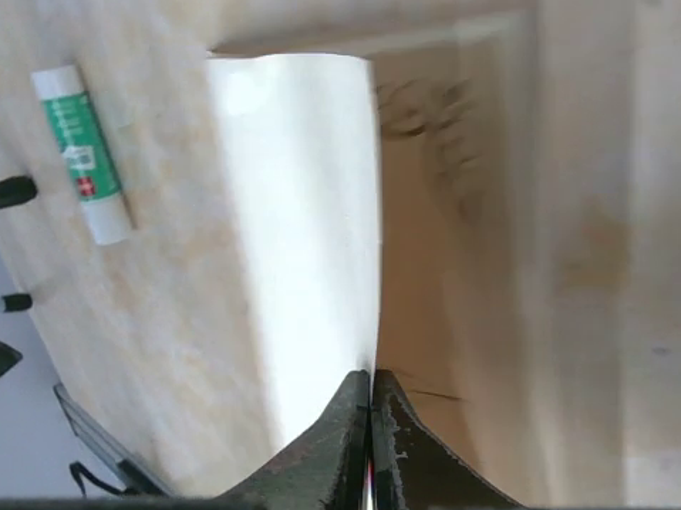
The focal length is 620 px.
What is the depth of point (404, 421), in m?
0.107
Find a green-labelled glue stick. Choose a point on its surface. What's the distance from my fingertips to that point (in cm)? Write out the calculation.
Where the fingertips would meet: pixel (372, 384), depth ≈ 14.9 cm
Green-labelled glue stick: pixel (59, 81), depth ≈ 26.7 cm
Ahead = object depth − fingertip depth = 26.7 − 14.9 = 11.8 cm
Right of the fingertips ≈ -14.0 cm
Down from the fingertips ≈ -11.6 cm
Distance = √(ahead² + right² + down²) = √(11.8² + (-14.0)² + (-11.6)²) = 21.7 cm
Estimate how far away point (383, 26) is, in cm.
13.9
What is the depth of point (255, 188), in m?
0.205
